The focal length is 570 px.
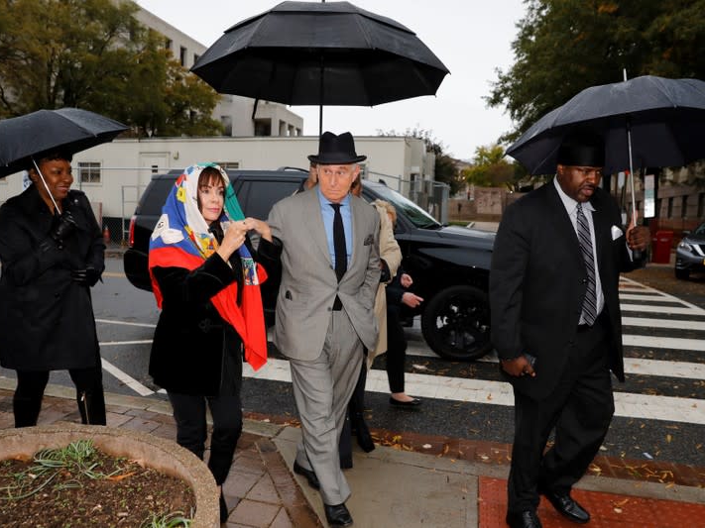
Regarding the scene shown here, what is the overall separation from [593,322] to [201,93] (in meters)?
37.9

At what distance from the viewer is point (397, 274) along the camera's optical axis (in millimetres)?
4319

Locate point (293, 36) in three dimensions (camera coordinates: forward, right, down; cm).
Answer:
(329, -34, -131)

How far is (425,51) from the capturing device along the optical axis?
3652 millimetres

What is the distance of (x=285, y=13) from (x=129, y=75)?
31.8 meters

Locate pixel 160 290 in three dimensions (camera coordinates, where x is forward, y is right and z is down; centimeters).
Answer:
(271, -91, 13)

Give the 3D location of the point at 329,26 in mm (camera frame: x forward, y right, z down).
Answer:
(3370, -134, -1400)

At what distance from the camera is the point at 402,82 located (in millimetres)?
4190

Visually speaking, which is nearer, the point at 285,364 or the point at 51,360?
the point at 51,360

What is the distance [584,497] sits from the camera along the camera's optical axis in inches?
131

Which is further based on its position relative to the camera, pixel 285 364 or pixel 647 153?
pixel 285 364

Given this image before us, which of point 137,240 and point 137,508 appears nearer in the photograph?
point 137,508

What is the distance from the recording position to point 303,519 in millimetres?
3005

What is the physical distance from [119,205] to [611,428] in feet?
73.3

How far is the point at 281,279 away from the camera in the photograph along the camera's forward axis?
10.4 feet

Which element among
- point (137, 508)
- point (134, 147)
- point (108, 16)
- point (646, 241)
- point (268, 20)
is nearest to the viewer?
point (137, 508)

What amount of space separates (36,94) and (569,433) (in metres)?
31.5

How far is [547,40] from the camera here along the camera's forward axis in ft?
60.0

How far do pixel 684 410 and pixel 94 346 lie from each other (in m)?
4.85

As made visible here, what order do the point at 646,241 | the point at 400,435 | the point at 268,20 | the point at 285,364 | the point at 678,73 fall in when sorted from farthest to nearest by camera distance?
the point at 678,73
the point at 285,364
the point at 400,435
the point at 268,20
the point at 646,241

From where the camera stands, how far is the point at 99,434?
225cm

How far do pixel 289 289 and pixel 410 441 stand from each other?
1812 mm

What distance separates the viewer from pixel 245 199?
6631 millimetres
